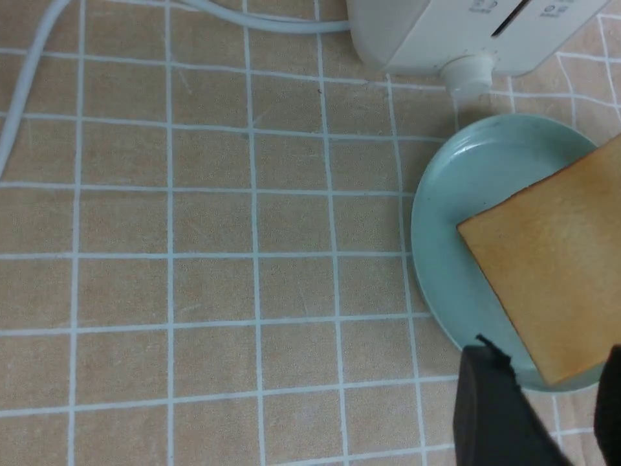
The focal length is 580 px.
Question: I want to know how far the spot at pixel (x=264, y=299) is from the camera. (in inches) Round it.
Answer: 13

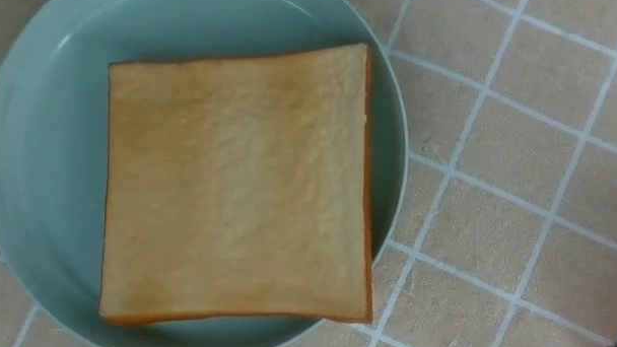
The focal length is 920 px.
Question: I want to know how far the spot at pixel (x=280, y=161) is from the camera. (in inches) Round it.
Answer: 15

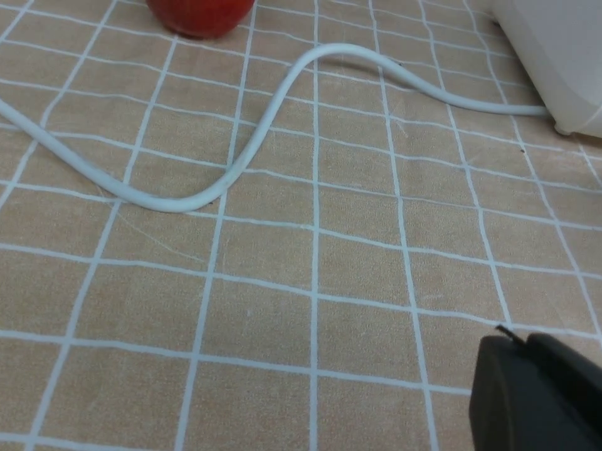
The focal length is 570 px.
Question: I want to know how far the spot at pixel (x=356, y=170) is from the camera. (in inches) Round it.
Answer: 13

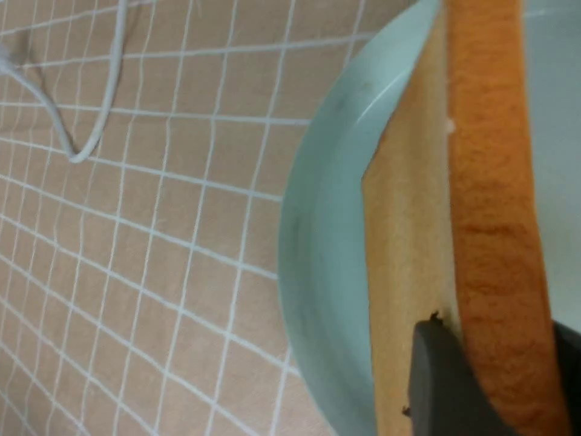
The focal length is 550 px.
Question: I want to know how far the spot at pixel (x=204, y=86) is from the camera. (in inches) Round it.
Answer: 14

